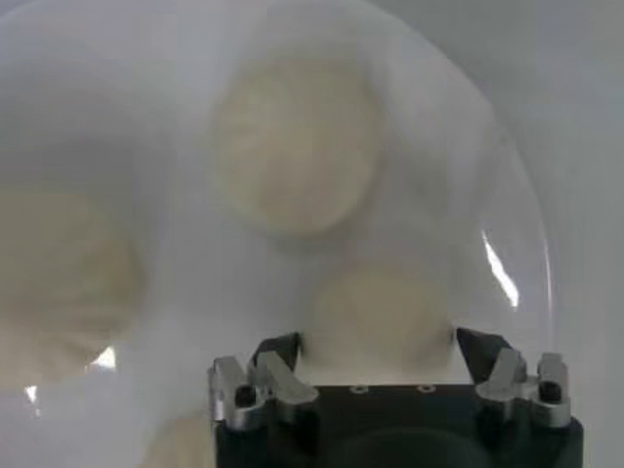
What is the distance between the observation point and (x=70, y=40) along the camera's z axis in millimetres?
197

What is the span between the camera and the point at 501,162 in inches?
8.90

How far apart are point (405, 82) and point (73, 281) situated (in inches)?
6.88

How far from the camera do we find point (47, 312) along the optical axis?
20.9 cm

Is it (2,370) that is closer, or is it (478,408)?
(478,408)

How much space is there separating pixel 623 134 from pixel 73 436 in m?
0.341

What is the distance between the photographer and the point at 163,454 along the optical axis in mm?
224

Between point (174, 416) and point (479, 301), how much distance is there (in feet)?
0.535

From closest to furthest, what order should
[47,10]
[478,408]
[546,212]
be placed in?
[478,408], [47,10], [546,212]

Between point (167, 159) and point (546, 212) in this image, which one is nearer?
point (167, 159)

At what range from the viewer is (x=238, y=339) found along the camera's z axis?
0.230 metres

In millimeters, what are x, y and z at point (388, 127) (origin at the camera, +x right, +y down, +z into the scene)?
(39, -53, 228)

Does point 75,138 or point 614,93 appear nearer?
point 75,138

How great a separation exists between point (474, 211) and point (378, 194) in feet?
0.167

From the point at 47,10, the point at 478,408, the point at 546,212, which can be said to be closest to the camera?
the point at 478,408

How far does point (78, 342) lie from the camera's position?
0.699 feet

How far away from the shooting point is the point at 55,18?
0.633 ft

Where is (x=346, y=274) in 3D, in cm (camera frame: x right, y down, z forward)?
(1.9, 2.2, 24.8)

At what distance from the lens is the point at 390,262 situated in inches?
9.47

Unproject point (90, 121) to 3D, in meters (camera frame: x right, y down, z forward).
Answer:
(-0.094, -0.048, 0.209)

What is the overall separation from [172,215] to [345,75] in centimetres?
10.4

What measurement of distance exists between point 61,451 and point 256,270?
0.117 m

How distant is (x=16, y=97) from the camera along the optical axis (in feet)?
0.654
